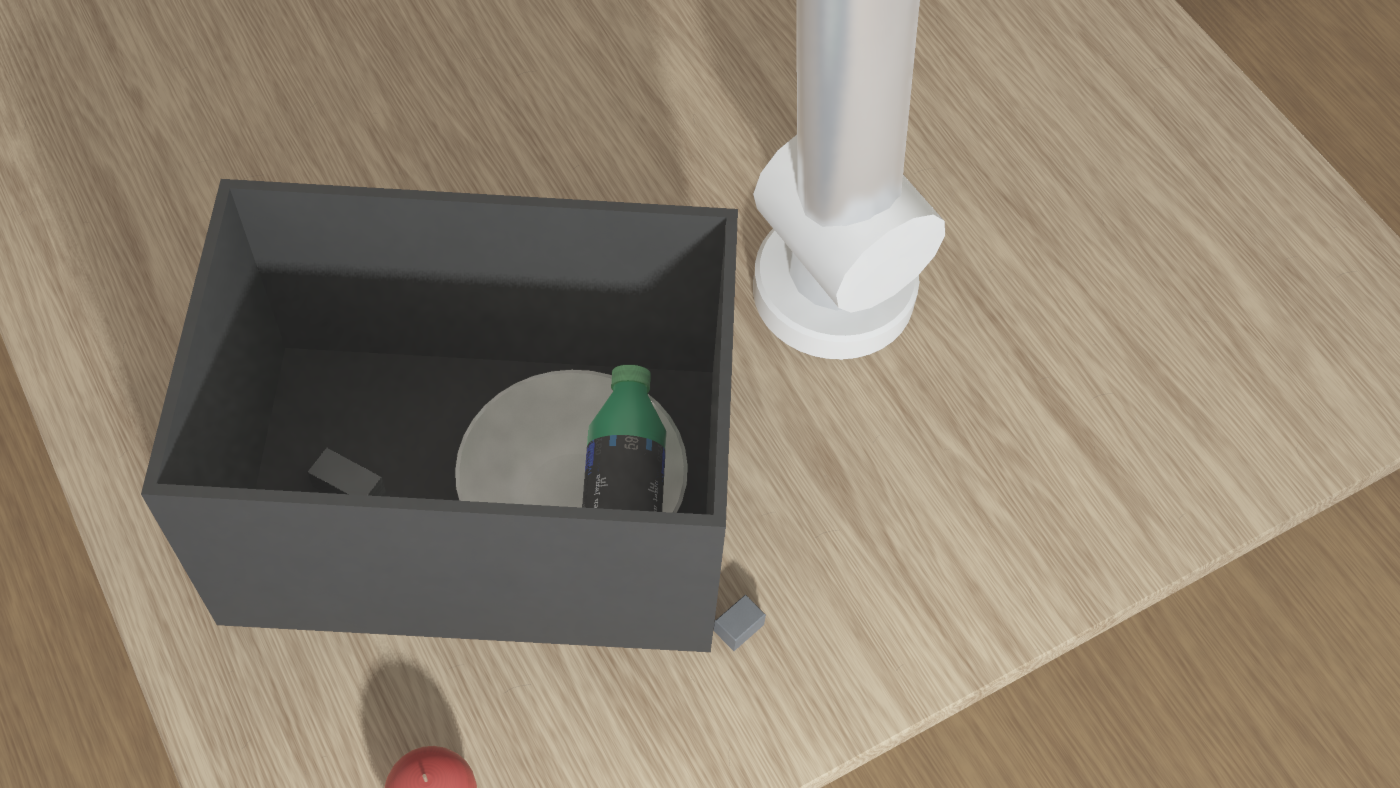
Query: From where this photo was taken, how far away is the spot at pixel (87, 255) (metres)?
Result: 1.38 m.
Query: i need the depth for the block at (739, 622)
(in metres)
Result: 1.20 m.
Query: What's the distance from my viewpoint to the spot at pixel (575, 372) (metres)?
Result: 1.27 m.
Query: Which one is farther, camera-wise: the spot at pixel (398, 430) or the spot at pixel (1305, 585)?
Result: The spot at pixel (1305, 585).
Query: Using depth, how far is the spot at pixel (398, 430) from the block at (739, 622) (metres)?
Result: 0.33 m.
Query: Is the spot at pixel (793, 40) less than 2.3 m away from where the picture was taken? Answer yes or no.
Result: Yes.
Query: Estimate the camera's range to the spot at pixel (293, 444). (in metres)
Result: 1.29 m.
